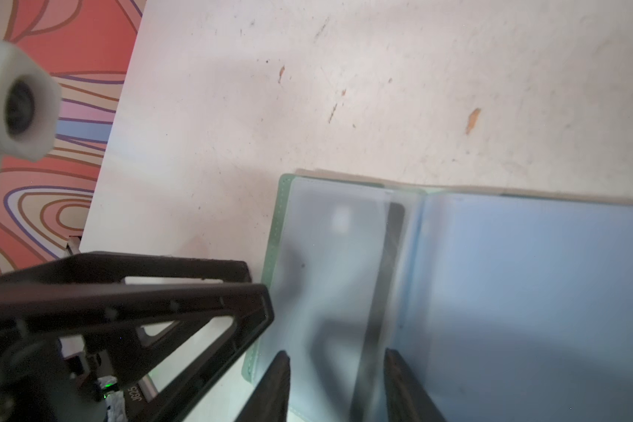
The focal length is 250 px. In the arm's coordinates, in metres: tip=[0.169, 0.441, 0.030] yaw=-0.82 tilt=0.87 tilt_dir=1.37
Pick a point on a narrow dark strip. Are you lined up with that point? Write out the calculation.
Narrow dark strip: at (381, 301)
Going straight down, the gripper lands at: (344, 357)
Error right in the picture ≈ 0.018 m
Error up in the picture ≈ 0.022 m
Picture right, in the arm's axes = (cos(yaw), sin(yaw)) = (cos(-0.82), sin(-0.82)) = (0.682, -0.731)
Picture up, in the arm's axes = (-sin(yaw), cos(yaw)) = (0.731, 0.682)
Move = error right · picture right + error up · picture up = 0.018 · (0.682, -0.731) + 0.022 · (0.731, 0.682) = (0.028, 0.002) m
New position = tip + move = (0.169, 0.441) + (0.028, 0.002) = (0.197, 0.443) m
Distance to move = √(0.028² + 0.002²) = 0.028 m
Lined up (within 0.02 m)? 0.028 ≥ 0.02, so no
